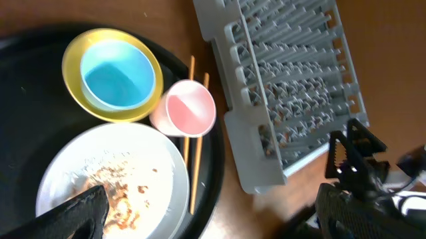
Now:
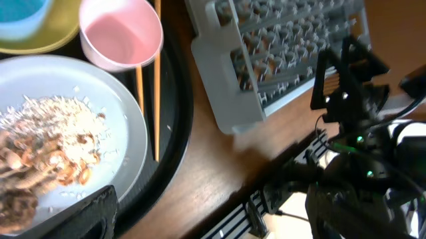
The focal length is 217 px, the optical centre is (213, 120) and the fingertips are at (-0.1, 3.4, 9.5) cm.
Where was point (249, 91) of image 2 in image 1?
[271, 157]
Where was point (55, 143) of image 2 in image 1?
[122, 191]
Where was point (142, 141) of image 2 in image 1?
[183, 195]
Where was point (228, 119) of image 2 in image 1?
[252, 179]
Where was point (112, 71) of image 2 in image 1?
[170, 136]
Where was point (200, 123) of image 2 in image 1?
[227, 182]
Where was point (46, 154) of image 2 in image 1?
[116, 200]
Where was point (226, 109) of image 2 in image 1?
[250, 171]
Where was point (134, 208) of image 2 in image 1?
out of view
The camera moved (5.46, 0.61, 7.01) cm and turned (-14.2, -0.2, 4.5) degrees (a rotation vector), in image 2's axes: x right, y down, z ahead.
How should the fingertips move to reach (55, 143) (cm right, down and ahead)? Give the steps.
In image 1: (122, 191)
Lens distortion: small
Without the rotation = (122, 191) rotated by (14.2, 0.2, -4.5) degrees = (131, 141)
Disparity in x = 131 − 55 = 76 px
Pixels from centre = 131 − 213 = -82 px
Depth = (focal length × move right − pixels from centre × move ahead) / disparity = (217 × 5.46 − (-82) × 7.01) / 76 = (1184.82 − (-574.82)) / 76 = 1759.64 / 76 = 23.2 cm
Right of the camera ≈ -17.1 cm
Down from the camera ≈ 2.6 cm
Offset = (right, down, depth) − fingertips = (-17.1, 2.6, 23.2) − (-0.1, 3.4, 9.5) = (-17.0, -0.8, 13.7) cm
Between the fingers? no
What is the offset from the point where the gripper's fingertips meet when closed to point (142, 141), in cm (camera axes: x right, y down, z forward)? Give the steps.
In image 1: (183, 195)
Lens distortion: small
Without the rotation = (183, 195) rotated by (14.2, 0.2, -4.5) degrees = (189, 140)
Disparity in x = 189 − 142 = 47 px
Pixels from centre = 189 − 213 = -24 px
Depth = (focal length × move right − pixels from centre × move ahead) / disparity = (217 × 5.46 − (-24) × 7.01) / 47 = (1184.82 − (-168.24)) / 47 = 1353.06 / 47 = 28.8 cm
Right of the camera = (x − centre x) × depth / focal length = (142 − 213) × 28.8 / 217 = -9.4 cm
Down from the camera = (y − centre y) × depth / focal length = (141 − 120) × 28.8 / 217 = 2.8 cm
Offset = (right, down, depth) − fingertips = (-9.4, 2.8, 28.8) − (-0.1, 3.4, 9.5) = (-9.3, -0.6, 19.3) cm
Between the fingers? no
